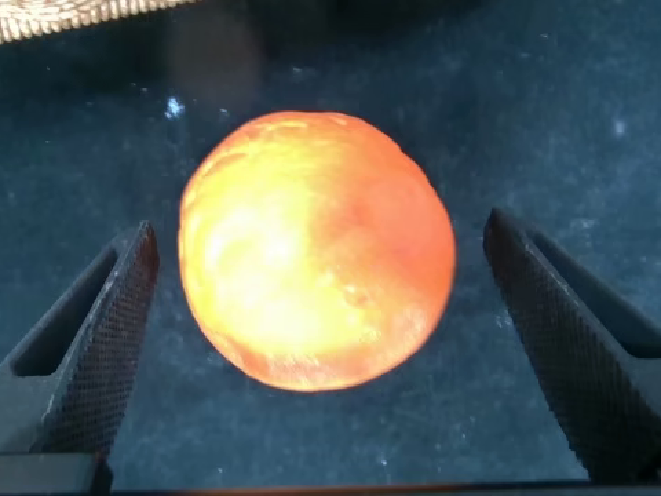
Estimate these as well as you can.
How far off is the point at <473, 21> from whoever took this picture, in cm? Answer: Maybe 14.8 cm.
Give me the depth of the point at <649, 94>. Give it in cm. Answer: The point at <649, 94> sits about 17.2 cm away.
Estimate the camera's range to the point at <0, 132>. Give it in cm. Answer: It's roughly 12.6 cm from the lens.
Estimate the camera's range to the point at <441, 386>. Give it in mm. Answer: I'd say 201 mm.
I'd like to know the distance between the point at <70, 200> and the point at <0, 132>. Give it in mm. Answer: Best guess: 28 mm.
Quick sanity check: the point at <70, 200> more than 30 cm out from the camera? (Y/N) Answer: N
